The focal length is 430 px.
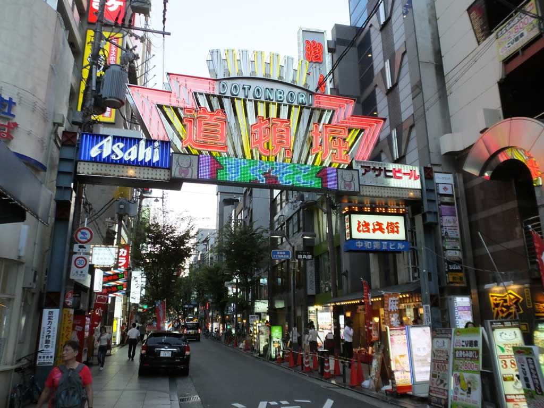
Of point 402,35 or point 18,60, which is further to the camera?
point 402,35

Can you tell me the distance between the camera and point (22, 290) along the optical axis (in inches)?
419

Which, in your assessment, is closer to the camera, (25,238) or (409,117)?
(25,238)

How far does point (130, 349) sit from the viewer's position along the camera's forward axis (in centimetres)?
2205

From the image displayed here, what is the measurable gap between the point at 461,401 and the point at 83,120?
12.8 meters

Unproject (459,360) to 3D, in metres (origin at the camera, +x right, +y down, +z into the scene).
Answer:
(3.86, 3.23, 8.84)

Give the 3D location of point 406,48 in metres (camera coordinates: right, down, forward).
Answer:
(6.95, -8.08, 22.20)

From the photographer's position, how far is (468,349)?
28.3 feet

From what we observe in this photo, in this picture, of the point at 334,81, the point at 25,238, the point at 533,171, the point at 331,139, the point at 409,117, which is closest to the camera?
the point at 25,238

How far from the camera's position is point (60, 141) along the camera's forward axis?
43.7 feet

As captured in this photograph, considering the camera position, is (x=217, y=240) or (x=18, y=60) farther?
(x=217, y=240)

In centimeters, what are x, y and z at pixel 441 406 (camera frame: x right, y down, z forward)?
(369, 441, 934)

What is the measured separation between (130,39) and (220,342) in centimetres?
3165

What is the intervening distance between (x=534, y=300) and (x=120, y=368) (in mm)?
15911

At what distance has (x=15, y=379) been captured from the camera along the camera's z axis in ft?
33.8

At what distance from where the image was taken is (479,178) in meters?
17.5

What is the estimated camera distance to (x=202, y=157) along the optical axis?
47.1 feet

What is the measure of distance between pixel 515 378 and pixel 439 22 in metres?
17.9

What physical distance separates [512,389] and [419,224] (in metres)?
10.1

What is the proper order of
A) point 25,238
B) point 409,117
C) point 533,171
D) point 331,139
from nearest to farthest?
point 25,238 → point 533,171 → point 331,139 → point 409,117

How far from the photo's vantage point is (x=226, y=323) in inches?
2397

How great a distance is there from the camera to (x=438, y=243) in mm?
17844

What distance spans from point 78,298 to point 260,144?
1011cm
